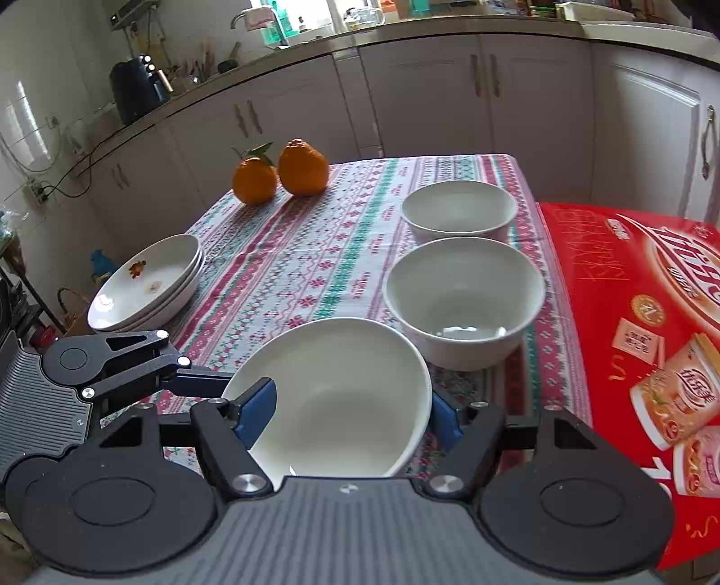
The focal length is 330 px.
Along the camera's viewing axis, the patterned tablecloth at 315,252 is 379mm out.
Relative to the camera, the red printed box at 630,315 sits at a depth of 218mm.
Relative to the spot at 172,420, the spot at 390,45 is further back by 693mm.
